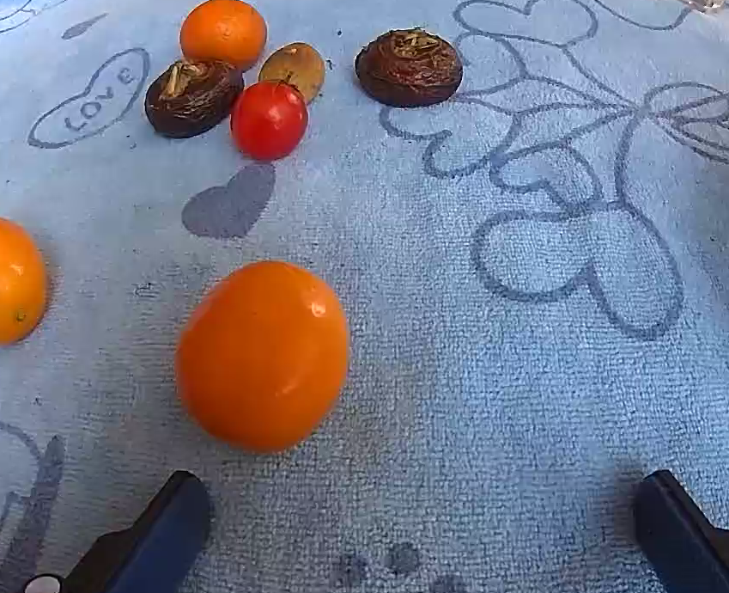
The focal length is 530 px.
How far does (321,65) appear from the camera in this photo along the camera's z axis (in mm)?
191

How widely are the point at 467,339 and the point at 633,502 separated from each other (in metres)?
0.056

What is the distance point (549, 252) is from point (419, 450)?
69 millimetres

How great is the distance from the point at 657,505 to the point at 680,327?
2.23 inches

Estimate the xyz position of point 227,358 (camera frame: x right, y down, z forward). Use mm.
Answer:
(-27, 12, 102)

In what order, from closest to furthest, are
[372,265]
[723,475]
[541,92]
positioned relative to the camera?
[723,475] → [372,265] → [541,92]

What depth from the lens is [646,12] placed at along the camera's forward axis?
0.239m

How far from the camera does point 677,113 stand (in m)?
0.181

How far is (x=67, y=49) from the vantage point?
274 mm

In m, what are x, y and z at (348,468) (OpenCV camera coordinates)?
(-0.004, 0.038, 0.112)

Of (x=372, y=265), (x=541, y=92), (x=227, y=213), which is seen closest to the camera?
(x=372, y=265)

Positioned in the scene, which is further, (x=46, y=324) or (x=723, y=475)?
(x=46, y=324)

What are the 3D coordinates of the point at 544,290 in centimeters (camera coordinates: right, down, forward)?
(4.8, -0.2, 13.5)

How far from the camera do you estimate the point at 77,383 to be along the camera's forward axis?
0.132 meters

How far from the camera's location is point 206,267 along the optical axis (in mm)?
153

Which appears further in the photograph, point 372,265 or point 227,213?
point 227,213

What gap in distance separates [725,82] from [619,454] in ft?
0.670

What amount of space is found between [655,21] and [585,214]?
6.98 inches

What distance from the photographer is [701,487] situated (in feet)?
0.321

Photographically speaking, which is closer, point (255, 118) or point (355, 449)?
point (355, 449)

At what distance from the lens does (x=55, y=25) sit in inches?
12.32

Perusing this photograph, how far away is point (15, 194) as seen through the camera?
19.1 cm
